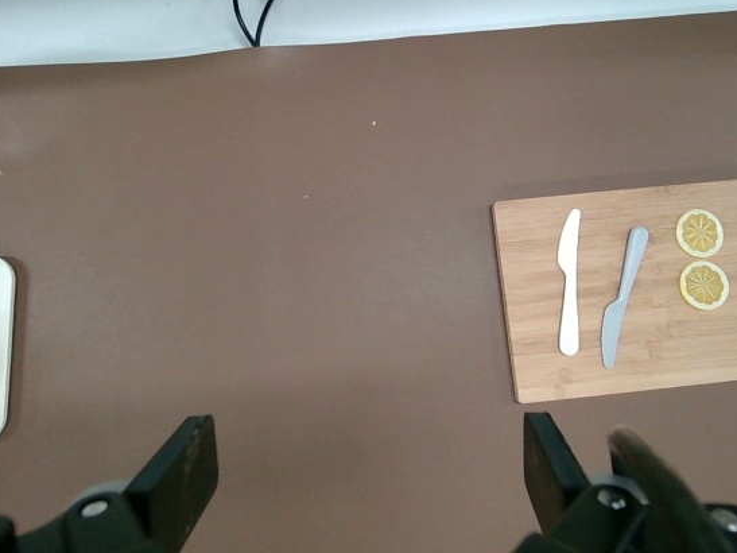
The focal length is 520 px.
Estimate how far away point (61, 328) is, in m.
0.614
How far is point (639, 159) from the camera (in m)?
0.657
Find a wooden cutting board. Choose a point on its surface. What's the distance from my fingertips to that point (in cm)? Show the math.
Where the fingertips would meet: pixel (369, 421), depth: about 16.4 cm
Wooden cutting board: pixel (674, 344), depth: about 60.9 cm
Ahead = object depth - fingertip depth = 60.9 - 16.4 = 44.5 cm
Right of the fingertips: about 32.9 cm
Down from the fingertips: about 7.3 cm
Straight-line distance = sqrt(ahead^2 + right^2 + down^2) = sqrt(44.5^2 + 32.9^2 + 7.3^2) = 55.8 cm
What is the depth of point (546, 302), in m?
0.611
